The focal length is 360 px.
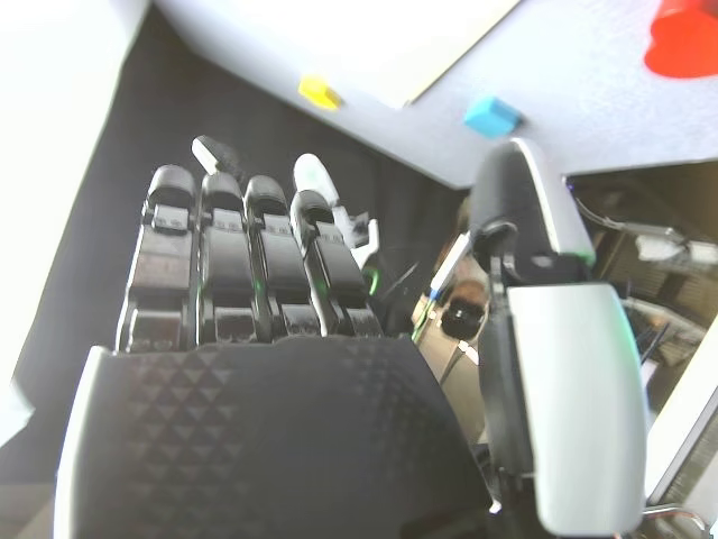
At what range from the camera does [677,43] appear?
0.184 m

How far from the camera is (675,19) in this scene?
0.563 feet

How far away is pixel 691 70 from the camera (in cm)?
19.5
